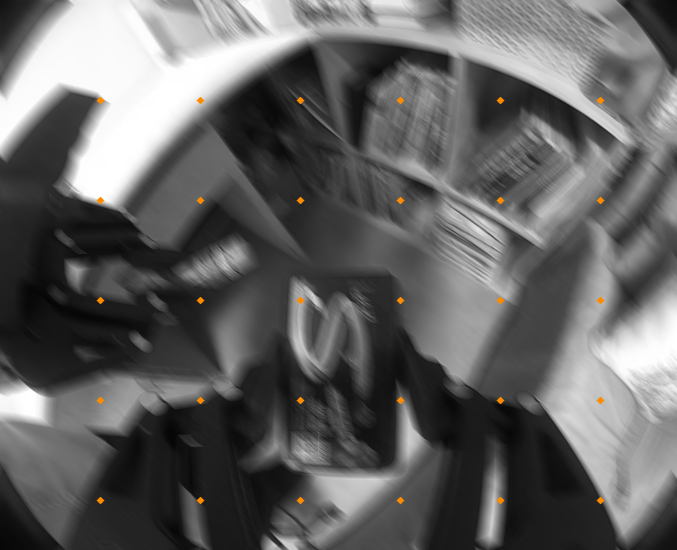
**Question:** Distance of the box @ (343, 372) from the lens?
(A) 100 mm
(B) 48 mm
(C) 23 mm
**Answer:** A

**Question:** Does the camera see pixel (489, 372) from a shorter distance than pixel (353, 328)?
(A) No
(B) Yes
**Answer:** A

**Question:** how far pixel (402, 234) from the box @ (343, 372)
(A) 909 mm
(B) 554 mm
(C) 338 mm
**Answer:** A

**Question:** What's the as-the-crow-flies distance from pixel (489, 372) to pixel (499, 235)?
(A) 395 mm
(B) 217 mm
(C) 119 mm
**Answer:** A

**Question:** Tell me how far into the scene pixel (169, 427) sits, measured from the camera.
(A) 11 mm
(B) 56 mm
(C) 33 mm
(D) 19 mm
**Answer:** B

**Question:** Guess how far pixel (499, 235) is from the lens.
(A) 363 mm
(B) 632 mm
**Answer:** B

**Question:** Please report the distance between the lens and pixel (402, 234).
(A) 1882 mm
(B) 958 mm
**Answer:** B

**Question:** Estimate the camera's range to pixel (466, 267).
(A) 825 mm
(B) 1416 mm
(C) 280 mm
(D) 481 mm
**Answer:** A

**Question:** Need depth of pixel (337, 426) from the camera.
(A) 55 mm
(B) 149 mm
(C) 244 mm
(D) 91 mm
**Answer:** D

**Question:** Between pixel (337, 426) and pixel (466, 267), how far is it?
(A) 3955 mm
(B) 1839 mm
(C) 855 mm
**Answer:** C

